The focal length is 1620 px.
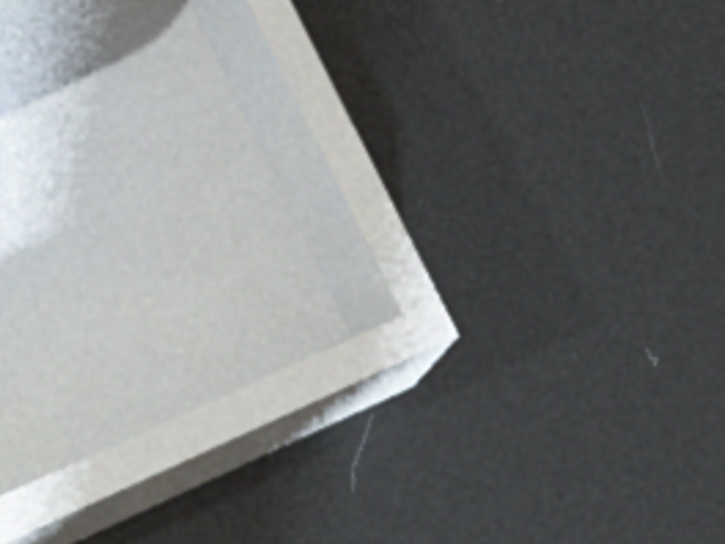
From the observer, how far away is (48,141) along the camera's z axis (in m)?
0.53

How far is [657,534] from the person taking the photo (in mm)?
528

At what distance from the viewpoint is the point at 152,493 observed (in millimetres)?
473

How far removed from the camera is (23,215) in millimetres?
522

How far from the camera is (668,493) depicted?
0.53m

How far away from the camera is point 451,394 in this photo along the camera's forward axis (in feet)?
1.74

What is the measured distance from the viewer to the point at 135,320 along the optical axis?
20.40 inches

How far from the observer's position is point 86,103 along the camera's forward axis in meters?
0.54

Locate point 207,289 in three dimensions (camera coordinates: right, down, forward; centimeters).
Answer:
(-5.0, 0.6, 52.4)

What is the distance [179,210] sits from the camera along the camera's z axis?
53.0cm
